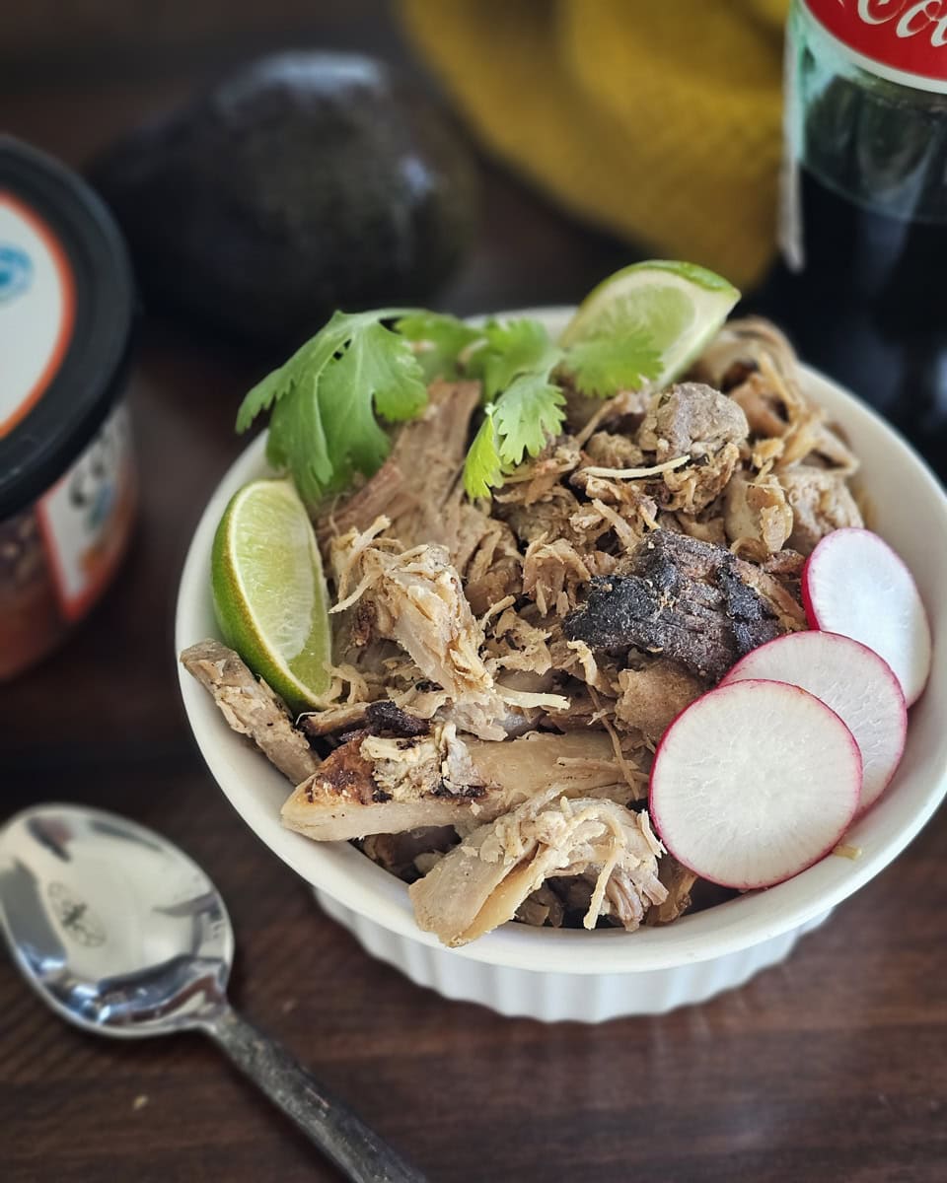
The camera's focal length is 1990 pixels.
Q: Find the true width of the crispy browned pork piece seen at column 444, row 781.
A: 1.7 cm wide.
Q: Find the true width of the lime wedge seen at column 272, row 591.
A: 2.0 cm wide.
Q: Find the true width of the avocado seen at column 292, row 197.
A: 6.8 cm wide.
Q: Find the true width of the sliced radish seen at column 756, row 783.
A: 3.7 cm wide.
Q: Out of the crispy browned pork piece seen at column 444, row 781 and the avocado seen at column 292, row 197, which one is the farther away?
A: It would be the avocado.
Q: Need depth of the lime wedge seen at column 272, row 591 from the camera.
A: It's about 36.1 cm away.
